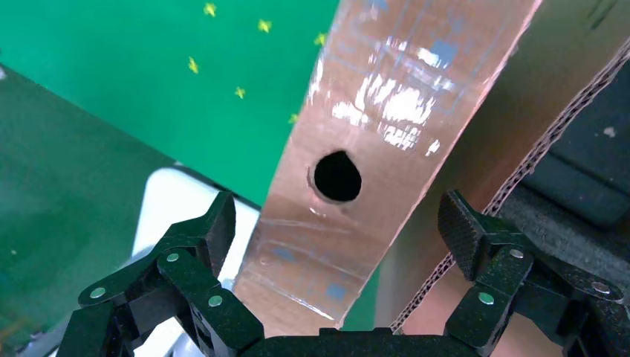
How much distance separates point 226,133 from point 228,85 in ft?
0.19

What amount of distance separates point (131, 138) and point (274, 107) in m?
0.22

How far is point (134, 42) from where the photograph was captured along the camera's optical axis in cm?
37.8

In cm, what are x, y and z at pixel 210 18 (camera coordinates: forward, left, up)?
(34.5, 11.4, 17.6)

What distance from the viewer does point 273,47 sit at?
1.127 ft

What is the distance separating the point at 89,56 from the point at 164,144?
0.14 metres

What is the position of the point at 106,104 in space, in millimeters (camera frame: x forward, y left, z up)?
(423, 277, 102)

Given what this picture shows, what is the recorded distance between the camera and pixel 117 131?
44.4cm

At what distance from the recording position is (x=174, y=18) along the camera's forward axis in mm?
354

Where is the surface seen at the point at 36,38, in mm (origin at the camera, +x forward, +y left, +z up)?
(403, 353, 180)

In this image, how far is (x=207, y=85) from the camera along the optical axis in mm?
379

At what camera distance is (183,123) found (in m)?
0.41

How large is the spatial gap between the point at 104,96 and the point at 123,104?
0.096ft

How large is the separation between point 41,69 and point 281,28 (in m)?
0.34

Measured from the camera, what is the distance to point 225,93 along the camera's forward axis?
1.240ft

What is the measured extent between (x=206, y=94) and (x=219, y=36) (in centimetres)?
6.8

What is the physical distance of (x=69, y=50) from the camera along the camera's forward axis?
40.1cm

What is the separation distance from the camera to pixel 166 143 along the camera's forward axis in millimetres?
426
